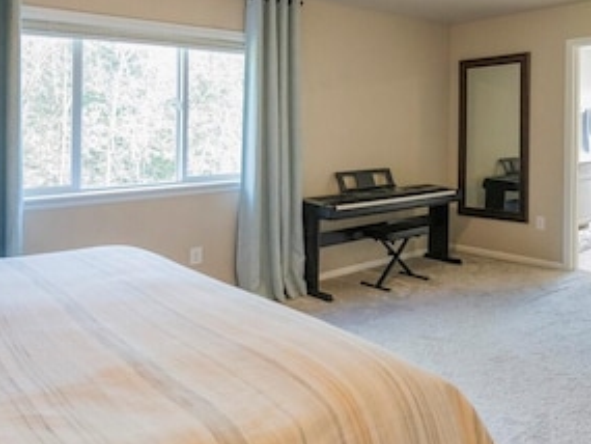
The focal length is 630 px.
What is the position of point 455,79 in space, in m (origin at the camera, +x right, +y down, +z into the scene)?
(1.55, -1.38, 5.91)

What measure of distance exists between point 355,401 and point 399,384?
10cm

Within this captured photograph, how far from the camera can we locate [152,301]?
1862 mm

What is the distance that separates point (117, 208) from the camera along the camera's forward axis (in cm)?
438

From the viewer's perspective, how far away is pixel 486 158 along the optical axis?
18.8ft

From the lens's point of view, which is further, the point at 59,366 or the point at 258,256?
the point at 258,256

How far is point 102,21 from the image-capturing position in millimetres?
4205

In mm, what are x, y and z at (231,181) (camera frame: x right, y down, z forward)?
(-423, -290, 4792)

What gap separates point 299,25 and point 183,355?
3.85 metres

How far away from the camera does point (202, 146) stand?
187 inches

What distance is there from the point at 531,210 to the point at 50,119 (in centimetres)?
371

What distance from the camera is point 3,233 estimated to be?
3.92 m

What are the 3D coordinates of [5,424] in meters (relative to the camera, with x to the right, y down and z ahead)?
(-0.45, 0.33, 1.14)

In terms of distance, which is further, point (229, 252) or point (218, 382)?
point (229, 252)

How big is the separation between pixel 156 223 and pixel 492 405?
2.70m

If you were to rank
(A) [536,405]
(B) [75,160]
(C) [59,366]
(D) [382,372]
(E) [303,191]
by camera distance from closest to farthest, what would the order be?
(D) [382,372], (C) [59,366], (A) [536,405], (B) [75,160], (E) [303,191]

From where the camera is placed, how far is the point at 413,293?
458cm

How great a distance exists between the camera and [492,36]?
5.51 metres

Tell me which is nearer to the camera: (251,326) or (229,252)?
(251,326)

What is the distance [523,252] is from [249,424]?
485 centimetres

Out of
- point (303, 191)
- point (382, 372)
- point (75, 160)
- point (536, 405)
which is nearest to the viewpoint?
point (382, 372)

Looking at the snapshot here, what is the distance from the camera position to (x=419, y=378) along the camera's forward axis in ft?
3.93

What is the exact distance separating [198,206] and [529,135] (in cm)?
285
